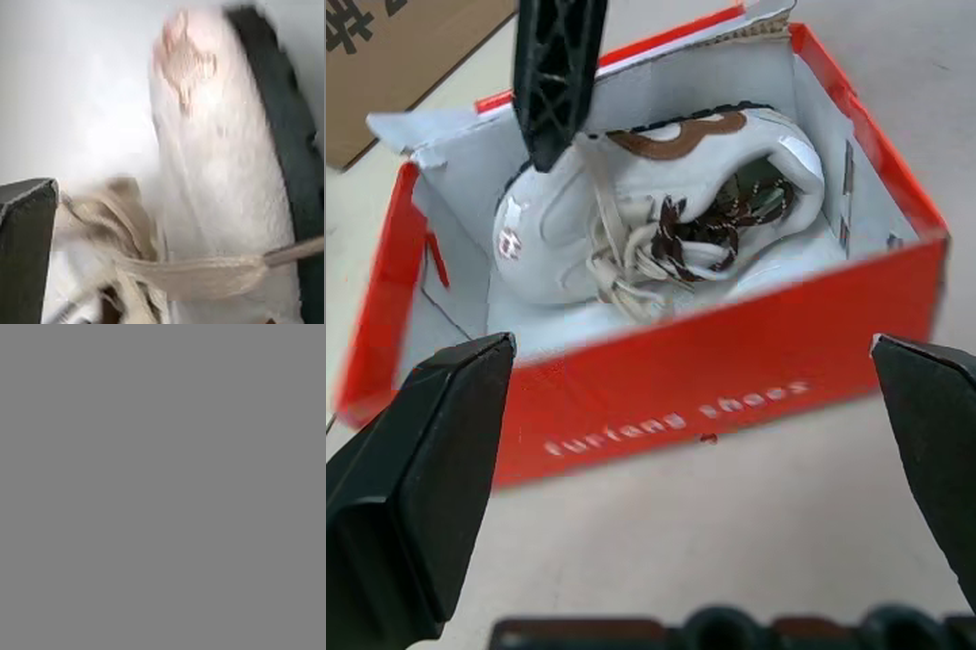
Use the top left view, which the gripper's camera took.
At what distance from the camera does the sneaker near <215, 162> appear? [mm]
About 123 mm.
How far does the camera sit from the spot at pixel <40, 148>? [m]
I'd say 0.193 m.
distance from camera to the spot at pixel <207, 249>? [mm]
129 mm, roughly.
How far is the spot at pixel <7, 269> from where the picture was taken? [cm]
Approximately 7.2 cm.
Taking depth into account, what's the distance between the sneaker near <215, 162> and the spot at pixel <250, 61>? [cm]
Around 2.3 cm.
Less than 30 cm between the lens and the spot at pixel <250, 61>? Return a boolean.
True
